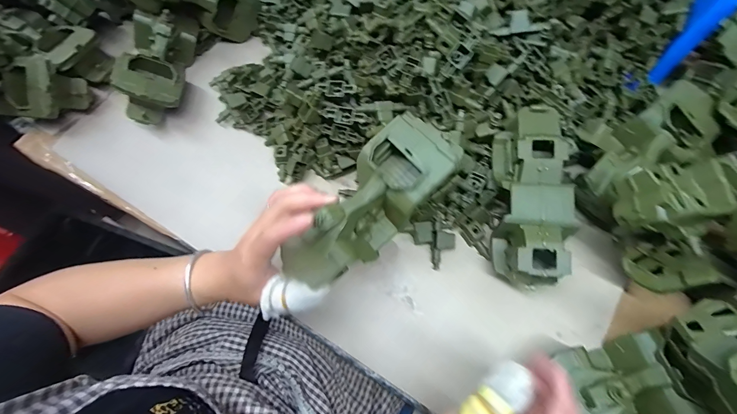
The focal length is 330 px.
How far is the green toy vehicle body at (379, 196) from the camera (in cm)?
29.0
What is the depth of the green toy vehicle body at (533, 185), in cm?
35.5
